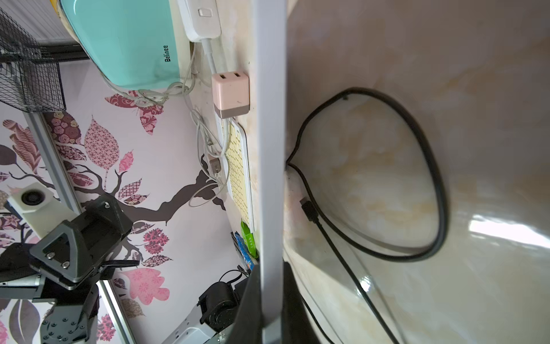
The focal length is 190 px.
Query: Could you tell me whether the pink charger would fit into a gap 10 centimeters wide? Reply YES or NO.
Result: YES
